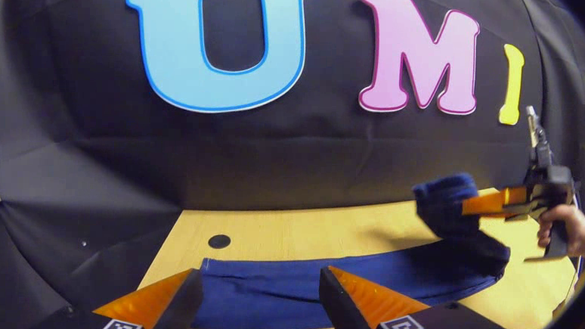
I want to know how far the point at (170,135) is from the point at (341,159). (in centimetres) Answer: My estimate is 37.0 cm.
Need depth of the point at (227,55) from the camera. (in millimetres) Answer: 363 mm, roughly.
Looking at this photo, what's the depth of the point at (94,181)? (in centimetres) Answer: Roughly 43.3 cm from the viewpoint.
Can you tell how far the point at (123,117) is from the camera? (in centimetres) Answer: About 39.2 cm from the camera.
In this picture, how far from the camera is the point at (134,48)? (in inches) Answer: It's roughly 12.5 in from the lens.
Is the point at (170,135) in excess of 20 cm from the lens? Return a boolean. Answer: true
